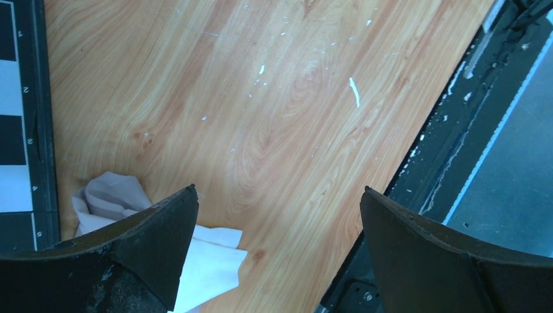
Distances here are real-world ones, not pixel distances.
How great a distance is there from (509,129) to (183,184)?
459mm

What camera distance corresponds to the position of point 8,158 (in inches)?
7.66

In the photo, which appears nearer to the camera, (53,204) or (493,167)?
(53,204)

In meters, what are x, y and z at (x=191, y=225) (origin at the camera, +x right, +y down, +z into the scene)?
(-0.044, 0.032, 0.137)

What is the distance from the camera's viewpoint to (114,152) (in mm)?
237

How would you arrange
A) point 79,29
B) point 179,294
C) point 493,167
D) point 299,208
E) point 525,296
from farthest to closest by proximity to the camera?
point 493,167 → point 299,208 → point 179,294 → point 79,29 → point 525,296

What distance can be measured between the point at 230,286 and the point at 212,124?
172mm

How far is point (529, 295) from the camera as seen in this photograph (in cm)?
5.1

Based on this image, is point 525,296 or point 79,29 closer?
point 525,296

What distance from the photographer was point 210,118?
25.8 cm

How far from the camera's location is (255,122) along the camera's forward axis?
10.81 inches

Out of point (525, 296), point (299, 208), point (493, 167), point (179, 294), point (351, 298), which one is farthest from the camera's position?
point (493, 167)

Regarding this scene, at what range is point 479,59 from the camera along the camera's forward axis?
35.9 cm

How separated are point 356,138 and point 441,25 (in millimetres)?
166

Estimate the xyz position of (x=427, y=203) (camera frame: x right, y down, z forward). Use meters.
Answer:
(0.201, 0.061, 0.385)

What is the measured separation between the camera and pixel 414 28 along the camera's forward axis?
0.312 metres

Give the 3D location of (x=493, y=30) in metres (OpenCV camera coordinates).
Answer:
(0.271, -0.165, 0.356)

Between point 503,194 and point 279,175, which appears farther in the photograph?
point 503,194

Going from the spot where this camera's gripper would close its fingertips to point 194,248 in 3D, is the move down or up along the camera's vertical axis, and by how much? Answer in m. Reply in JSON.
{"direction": "down", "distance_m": 0.069}

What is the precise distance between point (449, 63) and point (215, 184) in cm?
31.4

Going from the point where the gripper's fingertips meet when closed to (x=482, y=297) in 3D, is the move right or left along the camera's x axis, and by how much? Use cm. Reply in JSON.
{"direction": "right", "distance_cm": 4.5}

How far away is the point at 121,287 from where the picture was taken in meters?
0.077

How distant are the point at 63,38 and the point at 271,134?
0.182 m

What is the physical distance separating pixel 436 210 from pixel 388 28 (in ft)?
0.838

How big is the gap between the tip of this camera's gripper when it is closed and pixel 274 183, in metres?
0.150

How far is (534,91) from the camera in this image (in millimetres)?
411

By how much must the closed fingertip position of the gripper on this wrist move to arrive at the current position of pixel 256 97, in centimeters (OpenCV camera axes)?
(-2.2, -7.6, 12.0)
